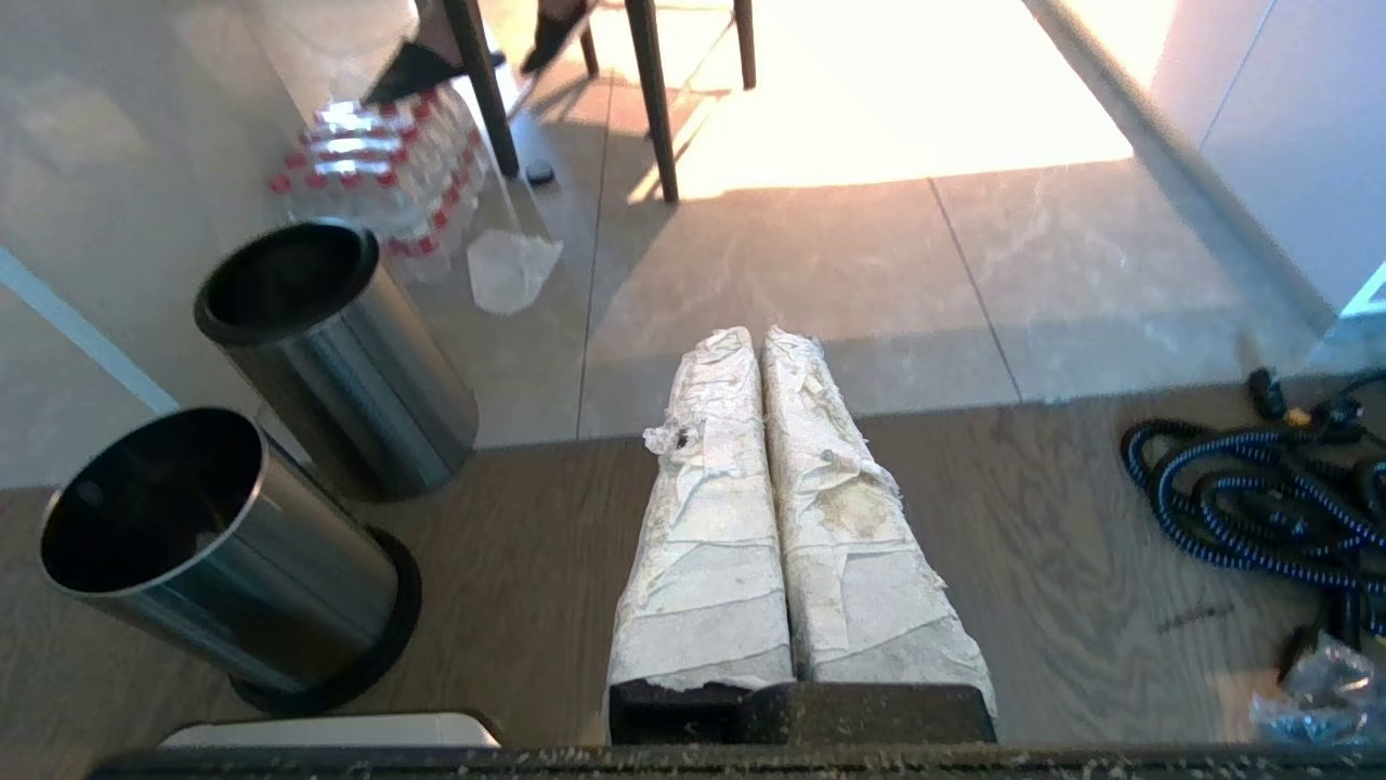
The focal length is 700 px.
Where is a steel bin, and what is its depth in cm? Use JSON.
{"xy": [234, 589], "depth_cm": 60.3}
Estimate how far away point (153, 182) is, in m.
0.894
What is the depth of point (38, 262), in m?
0.737
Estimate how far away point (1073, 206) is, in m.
1.181
